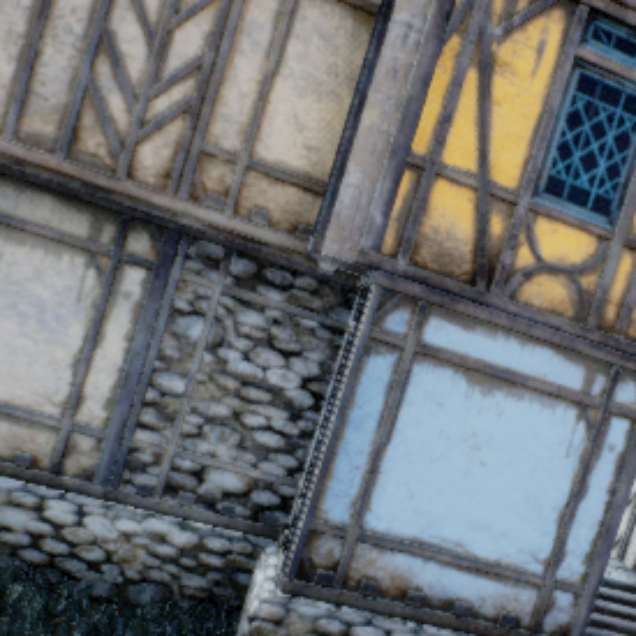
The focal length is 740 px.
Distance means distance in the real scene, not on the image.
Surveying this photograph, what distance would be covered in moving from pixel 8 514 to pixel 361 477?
366 cm

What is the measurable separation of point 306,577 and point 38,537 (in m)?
2.93

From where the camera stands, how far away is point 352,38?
765 cm

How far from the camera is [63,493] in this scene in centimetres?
801

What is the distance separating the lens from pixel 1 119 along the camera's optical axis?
757cm

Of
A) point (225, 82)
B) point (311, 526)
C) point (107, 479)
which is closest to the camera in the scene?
point (311, 526)

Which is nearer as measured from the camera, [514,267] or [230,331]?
[514,267]

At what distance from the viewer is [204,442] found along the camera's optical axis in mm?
8168

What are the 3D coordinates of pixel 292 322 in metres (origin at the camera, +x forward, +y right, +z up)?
(8.20, -0.22, -0.08)

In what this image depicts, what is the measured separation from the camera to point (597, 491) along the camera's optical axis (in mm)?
6696

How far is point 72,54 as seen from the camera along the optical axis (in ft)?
24.9

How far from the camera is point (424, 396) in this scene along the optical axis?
6664 mm

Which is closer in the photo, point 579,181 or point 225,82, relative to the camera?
point 579,181

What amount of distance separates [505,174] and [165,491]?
4.78 meters

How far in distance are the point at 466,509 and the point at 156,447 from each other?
11.1 ft

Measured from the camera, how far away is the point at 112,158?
299 inches

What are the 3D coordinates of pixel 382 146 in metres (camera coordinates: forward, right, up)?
(6.76, 0.62, 1.48)

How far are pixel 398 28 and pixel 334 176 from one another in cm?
137

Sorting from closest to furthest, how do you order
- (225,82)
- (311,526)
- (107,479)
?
(311,526) → (225,82) → (107,479)

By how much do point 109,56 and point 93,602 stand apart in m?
5.27

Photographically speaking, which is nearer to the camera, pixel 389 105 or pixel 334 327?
pixel 389 105

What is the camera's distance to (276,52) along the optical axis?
7.59 m

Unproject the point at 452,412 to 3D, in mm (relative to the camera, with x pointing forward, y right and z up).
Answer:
(6670, 1247, -878)
